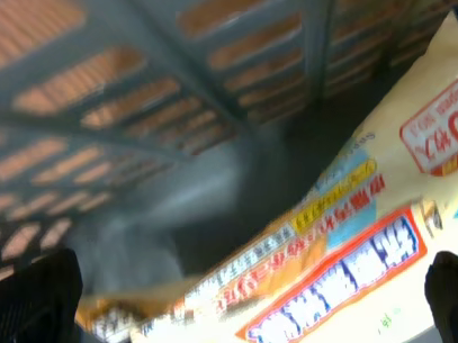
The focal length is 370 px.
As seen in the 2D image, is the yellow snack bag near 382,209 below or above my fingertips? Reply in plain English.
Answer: The yellow snack bag near 382,209 appears above the fingertips in the 2D image.
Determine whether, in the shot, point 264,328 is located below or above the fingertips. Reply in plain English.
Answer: In the shot, point 264,328 is below the fingertips.
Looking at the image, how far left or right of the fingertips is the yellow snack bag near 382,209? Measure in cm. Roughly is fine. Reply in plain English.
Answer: The TCP must translate sideways to align with the yellow snack bag near 382,209, by 5 cm to the right.
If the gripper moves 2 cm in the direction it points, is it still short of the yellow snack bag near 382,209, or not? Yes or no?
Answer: Yes
